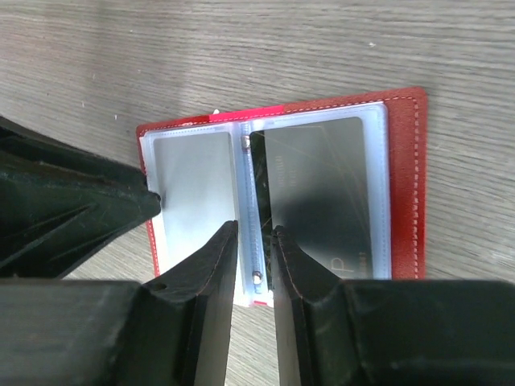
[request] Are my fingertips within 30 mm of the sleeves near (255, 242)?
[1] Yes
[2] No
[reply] 1
